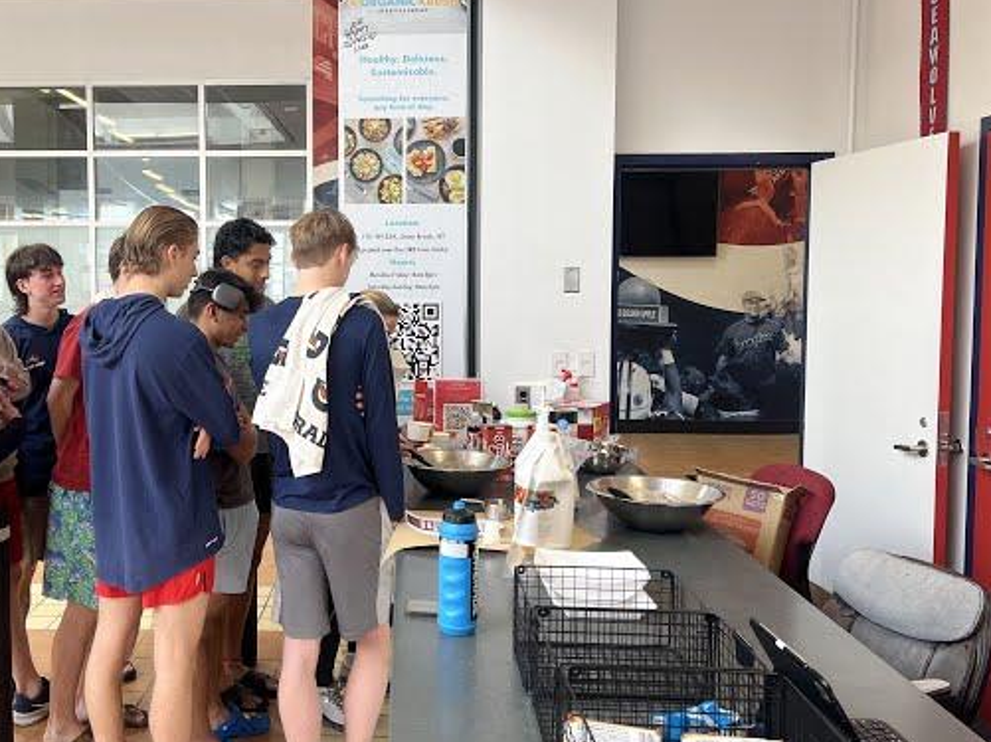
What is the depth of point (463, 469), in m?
2.854
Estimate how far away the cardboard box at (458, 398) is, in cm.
381.2
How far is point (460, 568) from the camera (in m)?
1.784
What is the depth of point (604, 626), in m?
1.751
